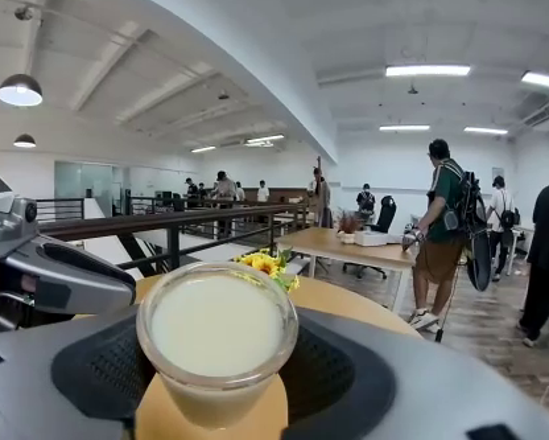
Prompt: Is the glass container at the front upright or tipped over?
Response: It is upright.

Prompt: Tell me the distance between the camera and the spot at pixel x=405, y=163. No need to be exact.
Response: The depth is 5.3 meters.

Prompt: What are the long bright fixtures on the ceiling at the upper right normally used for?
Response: Lighting the room

Prompt: Compared with the spot at pixel x=331, y=120, is the cup at pixel x=215, y=329 farther from the camera? (yes/no)
Response: No

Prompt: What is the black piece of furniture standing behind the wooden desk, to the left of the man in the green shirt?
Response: It is an office chair.

